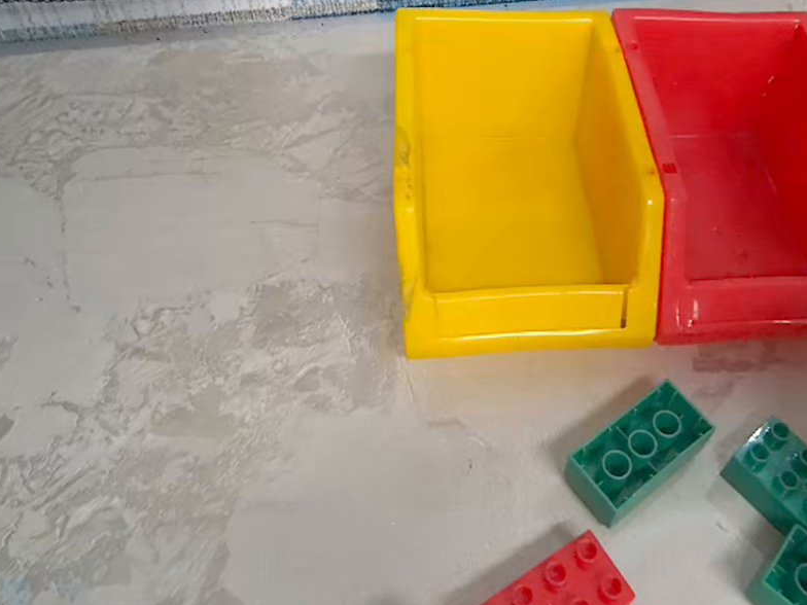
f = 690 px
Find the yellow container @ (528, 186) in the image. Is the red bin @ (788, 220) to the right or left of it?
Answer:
Right.
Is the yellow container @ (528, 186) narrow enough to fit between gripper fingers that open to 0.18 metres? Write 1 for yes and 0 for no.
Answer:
1
